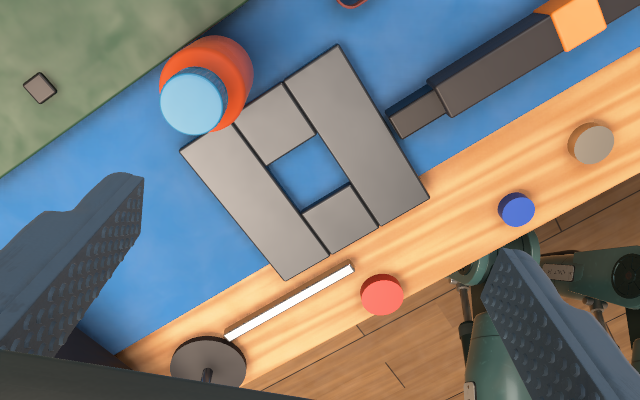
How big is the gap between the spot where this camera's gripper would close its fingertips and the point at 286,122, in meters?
0.199

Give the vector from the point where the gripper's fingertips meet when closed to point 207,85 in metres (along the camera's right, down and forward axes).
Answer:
(-0.056, -0.069, 0.086)

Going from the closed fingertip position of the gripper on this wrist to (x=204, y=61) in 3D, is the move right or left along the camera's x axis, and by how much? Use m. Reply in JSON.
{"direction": "left", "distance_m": 0.062}

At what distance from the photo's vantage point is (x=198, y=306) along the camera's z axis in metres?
0.418

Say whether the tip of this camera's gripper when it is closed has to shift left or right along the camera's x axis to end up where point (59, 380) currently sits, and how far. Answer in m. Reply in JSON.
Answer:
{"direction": "left", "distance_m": 0.032}

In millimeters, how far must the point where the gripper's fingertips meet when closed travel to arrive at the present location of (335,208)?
216

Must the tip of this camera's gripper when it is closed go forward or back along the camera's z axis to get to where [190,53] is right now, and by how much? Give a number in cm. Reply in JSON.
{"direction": "forward", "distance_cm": 10.7}

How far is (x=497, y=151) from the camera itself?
0.372m

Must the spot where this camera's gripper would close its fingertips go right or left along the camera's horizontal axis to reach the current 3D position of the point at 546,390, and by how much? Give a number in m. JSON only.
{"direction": "right", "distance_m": 0.053}

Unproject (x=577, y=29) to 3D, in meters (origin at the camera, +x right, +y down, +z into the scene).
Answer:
(0.160, -0.106, 0.302)

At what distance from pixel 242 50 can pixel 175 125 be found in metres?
0.092

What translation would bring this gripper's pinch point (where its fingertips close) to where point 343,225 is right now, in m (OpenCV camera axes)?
(0.017, 0.007, 0.222)

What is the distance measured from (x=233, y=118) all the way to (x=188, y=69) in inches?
1.58

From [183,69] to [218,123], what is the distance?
0.121ft

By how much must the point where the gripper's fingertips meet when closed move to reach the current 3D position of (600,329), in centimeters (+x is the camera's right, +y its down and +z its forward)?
(6.8, 1.9, -3.3)

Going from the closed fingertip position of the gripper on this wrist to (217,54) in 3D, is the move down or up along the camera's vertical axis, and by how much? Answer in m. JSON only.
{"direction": "up", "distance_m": 0.091}

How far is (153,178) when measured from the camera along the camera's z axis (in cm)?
35.9

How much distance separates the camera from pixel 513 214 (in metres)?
0.384

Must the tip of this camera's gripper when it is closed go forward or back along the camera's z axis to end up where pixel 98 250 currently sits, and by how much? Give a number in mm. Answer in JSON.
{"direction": "back", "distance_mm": 39}

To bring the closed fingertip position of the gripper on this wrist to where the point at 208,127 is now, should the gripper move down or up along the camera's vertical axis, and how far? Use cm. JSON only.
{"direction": "up", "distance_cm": 5.0}
